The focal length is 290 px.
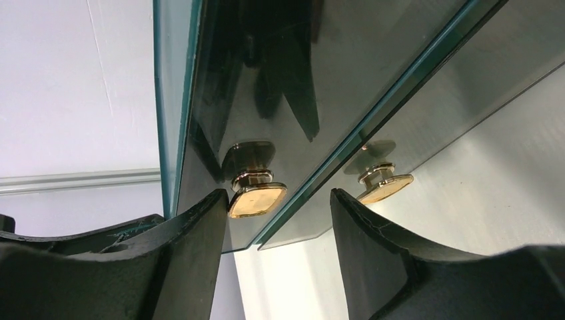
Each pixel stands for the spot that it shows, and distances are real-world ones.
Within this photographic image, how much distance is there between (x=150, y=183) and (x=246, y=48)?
73.2cm

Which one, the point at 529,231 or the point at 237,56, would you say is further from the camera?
the point at 529,231

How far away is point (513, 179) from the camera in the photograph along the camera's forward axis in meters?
0.153

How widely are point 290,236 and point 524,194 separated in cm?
16.9

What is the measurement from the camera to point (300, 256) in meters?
0.382

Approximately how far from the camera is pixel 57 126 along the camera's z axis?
1.627 ft

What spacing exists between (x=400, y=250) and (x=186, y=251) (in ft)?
0.197

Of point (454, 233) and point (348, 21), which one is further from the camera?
point (454, 233)

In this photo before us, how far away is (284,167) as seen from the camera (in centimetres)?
14.4

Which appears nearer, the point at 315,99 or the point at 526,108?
the point at 315,99

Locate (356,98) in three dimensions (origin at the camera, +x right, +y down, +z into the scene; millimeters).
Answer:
(30, -25, 113)

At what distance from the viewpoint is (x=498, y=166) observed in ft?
0.525

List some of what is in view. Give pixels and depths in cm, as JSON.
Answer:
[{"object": "gold knob", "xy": [256, 201], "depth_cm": 14.4}]

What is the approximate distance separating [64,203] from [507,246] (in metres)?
0.788

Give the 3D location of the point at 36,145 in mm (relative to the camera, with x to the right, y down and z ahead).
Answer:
(-454, -29, 529)

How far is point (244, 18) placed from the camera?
0.243ft

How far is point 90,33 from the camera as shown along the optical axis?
36.7 cm

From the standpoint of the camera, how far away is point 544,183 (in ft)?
0.464
